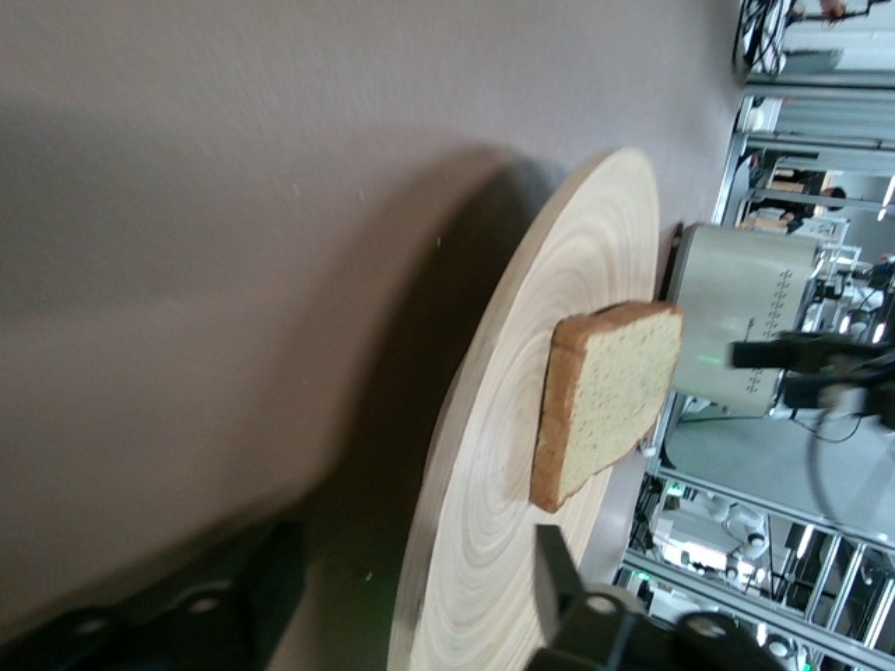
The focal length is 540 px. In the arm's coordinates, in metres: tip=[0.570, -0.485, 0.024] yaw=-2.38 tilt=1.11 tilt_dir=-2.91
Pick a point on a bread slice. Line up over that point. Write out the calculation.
Bread slice: pixel (613, 357)
Going straight down, the gripper lands at: (339, 508)
Gap right in the picture ≈ 0.169 m
Gap up in the picture ≈ -0.024 m (measured parallel to the ground, though from here the point appears above the landing spot)
Picture right, in the arm's axes = (cos(yaw), sin(yaw)) = (cos(-2.38), sin(-2.38)) = (-0.724, -0.690)
Picture up, in the arm's axes = (-sin(yaw), cos(yaw)) = (0.690, -0.724)
Move = gap right * picture right + gap up * picture up = 0.169 * (-0.724, -0.690) + (-0.024) * (0.690, -0.724) = (-0.139, -0.099) m
Target = tip + move = (0.570, -0.485) + (-0.139, -0.099) = (0.431, -0.584) m
Length of the move = sqrt((-0.139)^2 + (-0.099)^2) = 0.171 m
Already lined up (within 0.02 m)? 0.171 >= 0.02, so no
